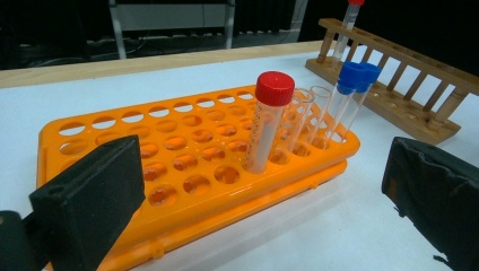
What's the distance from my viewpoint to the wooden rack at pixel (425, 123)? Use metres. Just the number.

0.324

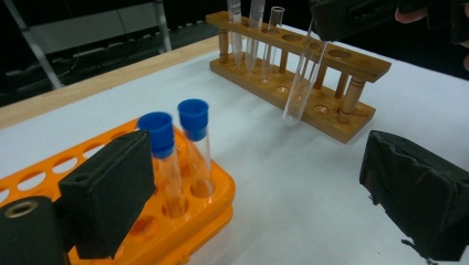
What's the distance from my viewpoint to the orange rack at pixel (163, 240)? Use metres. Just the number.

0.142

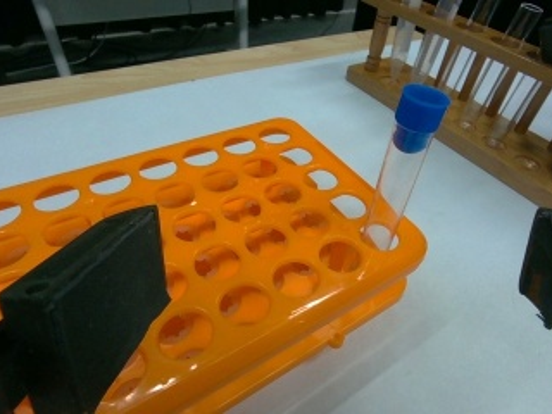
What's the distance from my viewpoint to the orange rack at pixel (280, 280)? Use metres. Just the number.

0.150

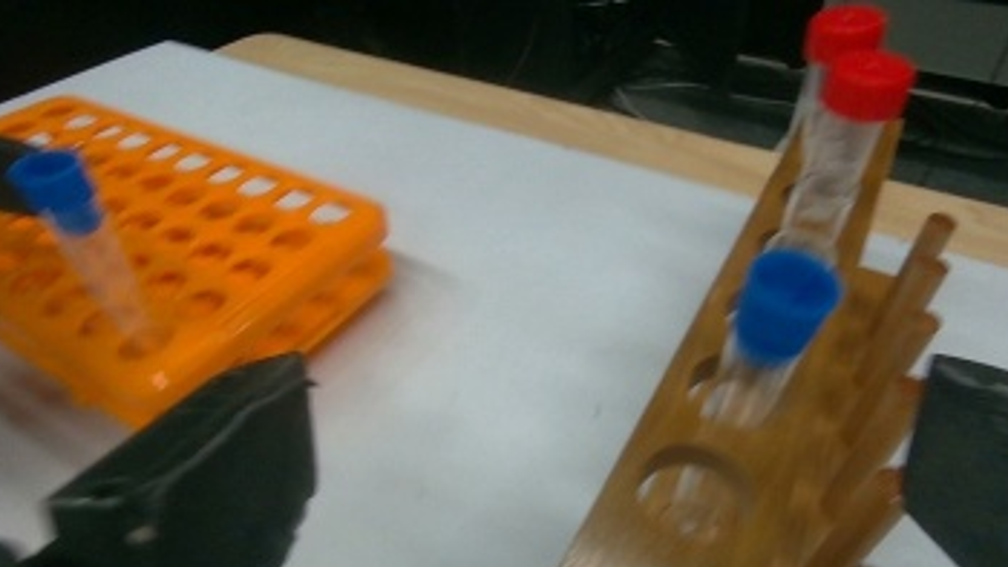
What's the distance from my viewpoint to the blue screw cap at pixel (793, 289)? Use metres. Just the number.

0.112

